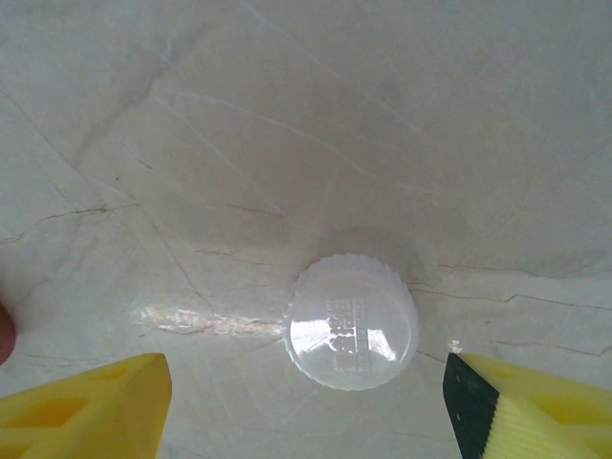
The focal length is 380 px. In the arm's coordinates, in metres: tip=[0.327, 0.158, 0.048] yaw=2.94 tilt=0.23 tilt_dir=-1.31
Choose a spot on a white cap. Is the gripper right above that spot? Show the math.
White cap: pixel (351, 320)
Where the gripper would land: (314, 329)
Error right in the image ≈ 0.011 m
Error up in the image ≈ 0.003 m
Image right, in the arm's axes = (cos(yaw), sin(yaw)) = (cos(2.94), sin(2.94)) = (-0.980, 0.200)
Image up, in the arm's axes = (-sin(yaw), cos(yaw)) = (-0.200, -0.980)
Move = error right × image right + error up × image up = 0.011 × (-0.980, 0.200) + 0.003 × (-0.200, -0.980) = (-0.011, -0.001) m
Target = tip + move = (0.327, 0.158) + (-0.011, -0.001) = (0.316, 0.157) m
Length of the move = √((-0.011)² + (-0.001)²) = 0.011 m
Lined up (within 0.02 m)? 0.011 < 0.02, so yes
